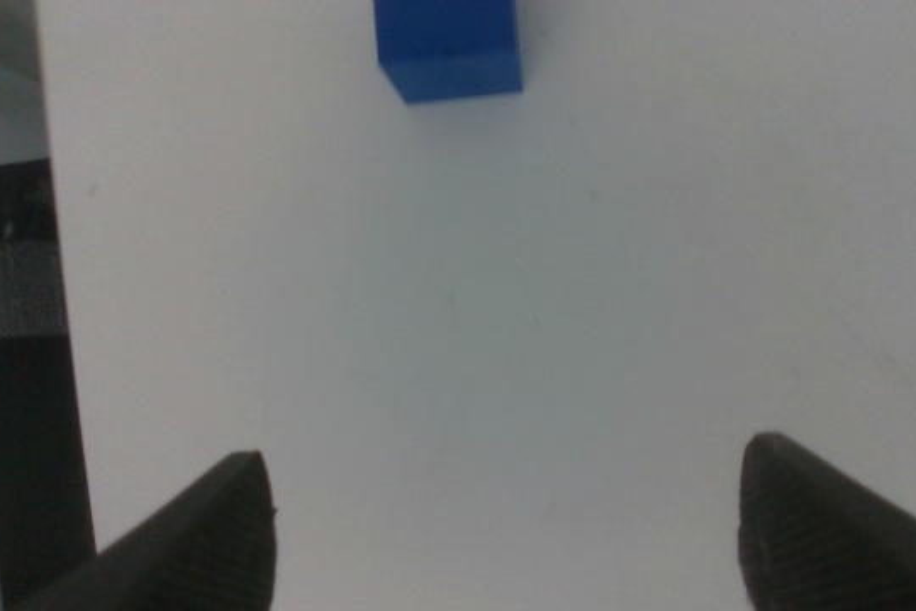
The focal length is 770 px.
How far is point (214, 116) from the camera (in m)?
0.342
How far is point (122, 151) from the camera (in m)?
0.346
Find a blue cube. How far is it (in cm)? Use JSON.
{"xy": [448, 48], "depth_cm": 27.7}
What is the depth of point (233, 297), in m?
0.340
